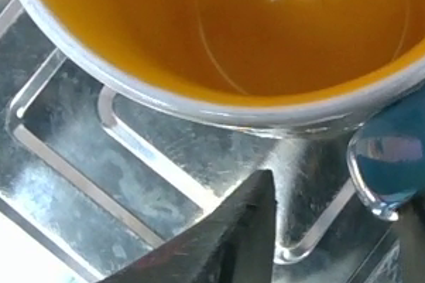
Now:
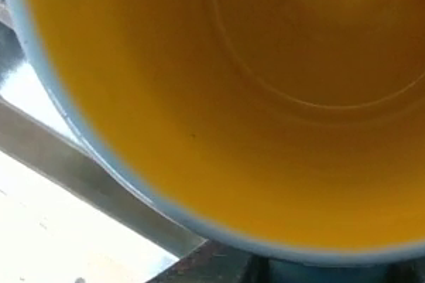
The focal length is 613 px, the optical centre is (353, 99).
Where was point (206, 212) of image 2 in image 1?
moved
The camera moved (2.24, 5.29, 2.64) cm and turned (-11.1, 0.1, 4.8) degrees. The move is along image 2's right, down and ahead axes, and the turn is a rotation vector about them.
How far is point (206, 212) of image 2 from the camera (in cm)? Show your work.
Same point in image 1: it moved, so can't triangulate
Estimated depth ≈ 7.7 cm
